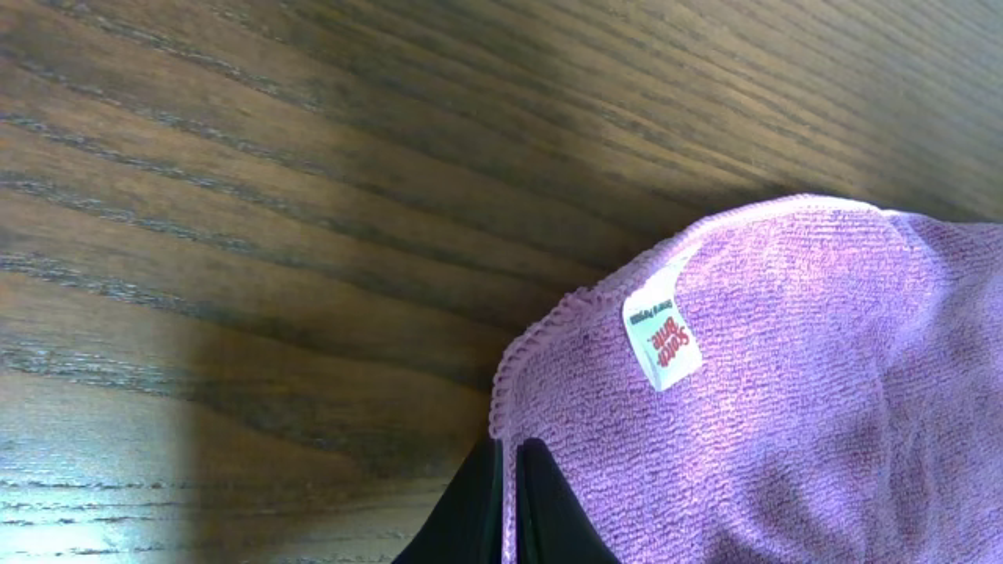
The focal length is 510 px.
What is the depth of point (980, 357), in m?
0.188
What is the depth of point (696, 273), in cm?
13.6
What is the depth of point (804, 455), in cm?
15.1
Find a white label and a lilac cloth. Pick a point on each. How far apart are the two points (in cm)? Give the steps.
White label: at (663, 339), depth ~ 13.1 cm
Lilac cloth: at (812, 455), depth ~ 15.3 cm
Difference in the image plane ~ 6.4 cm
Depth difference = 15.3 - 13.1 = 2.2 cm
Straight-line distance = sqrt(difference in the image plane**2 + depth difference**2) = sqrt(6.4**2 + 2.2**2) = 6.8 cm
